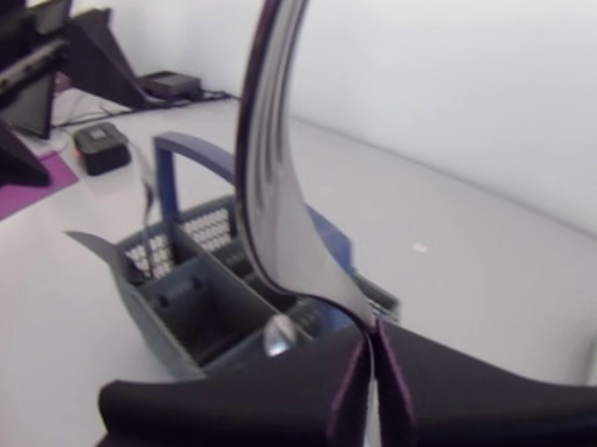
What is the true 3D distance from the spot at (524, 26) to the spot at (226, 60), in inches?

approx. 33.4 in

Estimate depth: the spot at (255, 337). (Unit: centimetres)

approx. 25.7 cm

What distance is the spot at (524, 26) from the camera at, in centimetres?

approx. 52.1 cm

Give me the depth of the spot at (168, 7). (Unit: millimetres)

approx. 1211 mm

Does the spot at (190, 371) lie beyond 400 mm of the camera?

no

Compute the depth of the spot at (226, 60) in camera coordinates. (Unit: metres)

approx. 1.093 m

